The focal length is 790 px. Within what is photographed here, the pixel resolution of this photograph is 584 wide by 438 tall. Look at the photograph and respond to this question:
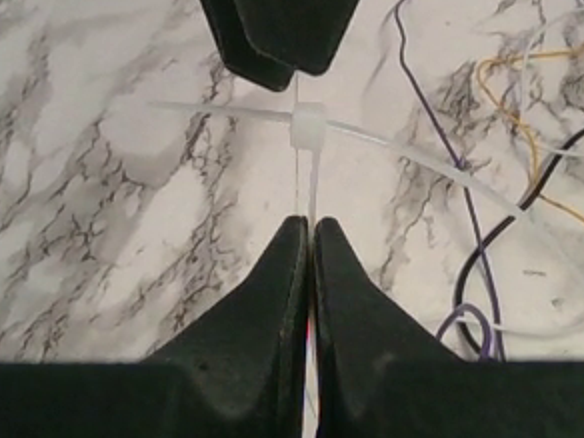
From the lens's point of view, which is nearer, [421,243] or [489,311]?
[489,311]

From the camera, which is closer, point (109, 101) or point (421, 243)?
point (421, 243)

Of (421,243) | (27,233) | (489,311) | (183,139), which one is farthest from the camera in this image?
(183,139)

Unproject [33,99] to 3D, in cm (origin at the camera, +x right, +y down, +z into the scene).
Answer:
(-12.8, -6.0, 38.8)

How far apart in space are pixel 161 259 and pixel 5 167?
9.5 centimetres

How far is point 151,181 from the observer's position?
0.349 meters

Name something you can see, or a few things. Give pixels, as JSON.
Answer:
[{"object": "white zip tie", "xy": [307, 133]}]

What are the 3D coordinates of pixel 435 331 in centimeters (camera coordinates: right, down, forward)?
(5.3, 4.1, 29.3)

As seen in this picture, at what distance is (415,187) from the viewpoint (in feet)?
1.099

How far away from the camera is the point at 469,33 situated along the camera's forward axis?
390 mm

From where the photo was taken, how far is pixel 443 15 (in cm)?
40.0

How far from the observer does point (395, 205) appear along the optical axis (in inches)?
12.98

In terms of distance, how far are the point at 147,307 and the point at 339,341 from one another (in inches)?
9.08

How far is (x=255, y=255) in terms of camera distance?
32.1 cm

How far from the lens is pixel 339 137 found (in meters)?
0.355

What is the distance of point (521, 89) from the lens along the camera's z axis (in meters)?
0.363

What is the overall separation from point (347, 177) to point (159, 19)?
0.497ft

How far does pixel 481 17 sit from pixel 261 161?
0.145 m
